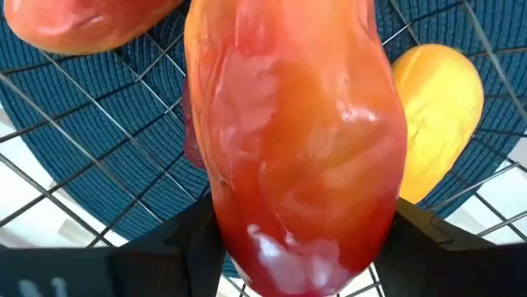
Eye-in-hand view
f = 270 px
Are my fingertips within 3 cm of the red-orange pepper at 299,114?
No

